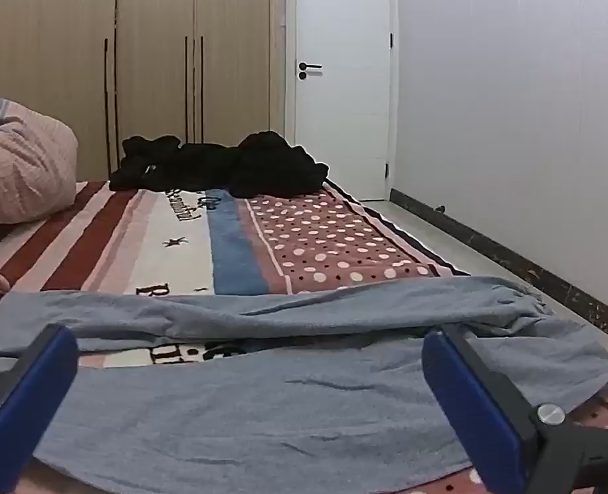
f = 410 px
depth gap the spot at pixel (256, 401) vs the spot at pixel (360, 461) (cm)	7.1
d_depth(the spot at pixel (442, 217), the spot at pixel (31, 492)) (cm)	228.1
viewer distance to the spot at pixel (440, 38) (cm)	226.1
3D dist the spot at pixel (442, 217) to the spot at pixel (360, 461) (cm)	238.3
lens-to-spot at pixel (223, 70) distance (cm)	195.3
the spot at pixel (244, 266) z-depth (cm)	67.9
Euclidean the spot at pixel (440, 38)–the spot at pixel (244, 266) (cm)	230.2
